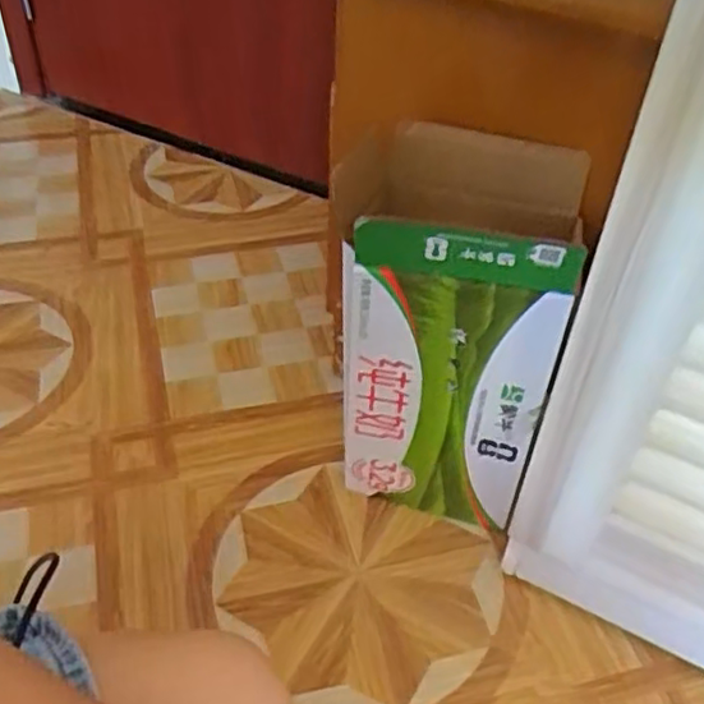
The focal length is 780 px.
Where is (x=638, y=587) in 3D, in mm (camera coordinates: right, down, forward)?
(259, 213, 705)

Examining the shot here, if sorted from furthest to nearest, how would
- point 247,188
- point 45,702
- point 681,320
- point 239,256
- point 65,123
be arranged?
point 65,123 > point 247,188 > point 239,256 > point 681,320 > point 45,702

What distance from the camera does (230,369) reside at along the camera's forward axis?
105.4cm

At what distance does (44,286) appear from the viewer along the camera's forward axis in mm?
1170

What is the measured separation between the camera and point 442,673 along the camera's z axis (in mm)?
742

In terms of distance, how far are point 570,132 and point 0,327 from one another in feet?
2.618

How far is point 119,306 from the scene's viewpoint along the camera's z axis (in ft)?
3.761

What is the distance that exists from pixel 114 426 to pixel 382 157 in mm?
476

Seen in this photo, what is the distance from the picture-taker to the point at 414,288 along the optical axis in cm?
65.6

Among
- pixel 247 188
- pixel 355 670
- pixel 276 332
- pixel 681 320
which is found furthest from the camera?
pixel 247 188

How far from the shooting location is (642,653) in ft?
2.464

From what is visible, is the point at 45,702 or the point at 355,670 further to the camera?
the point at 355,670

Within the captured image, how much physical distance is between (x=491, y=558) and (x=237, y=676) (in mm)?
446

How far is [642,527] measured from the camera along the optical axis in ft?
2.135

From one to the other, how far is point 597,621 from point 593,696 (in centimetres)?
7.5

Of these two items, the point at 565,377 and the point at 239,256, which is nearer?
the point at 565,377

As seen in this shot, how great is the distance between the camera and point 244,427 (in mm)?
961

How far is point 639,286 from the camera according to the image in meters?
0.529

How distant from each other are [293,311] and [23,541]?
1.565 feet

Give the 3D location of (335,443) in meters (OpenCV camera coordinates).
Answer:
(-0.020, 0.113, 0.955)

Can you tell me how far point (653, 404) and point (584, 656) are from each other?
305mm

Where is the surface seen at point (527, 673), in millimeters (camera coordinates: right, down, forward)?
(166, 305, 738)

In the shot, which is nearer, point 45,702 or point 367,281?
point 45,702
